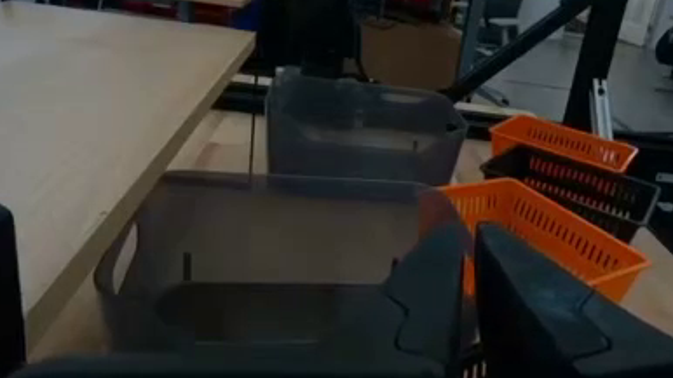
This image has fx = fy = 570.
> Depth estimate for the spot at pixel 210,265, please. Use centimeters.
42.4
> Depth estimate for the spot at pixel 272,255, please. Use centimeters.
42.8
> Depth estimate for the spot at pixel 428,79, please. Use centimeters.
270.0
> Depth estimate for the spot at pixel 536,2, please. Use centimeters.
434.5
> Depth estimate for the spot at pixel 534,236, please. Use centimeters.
48.2
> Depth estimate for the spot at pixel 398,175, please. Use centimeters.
56.4
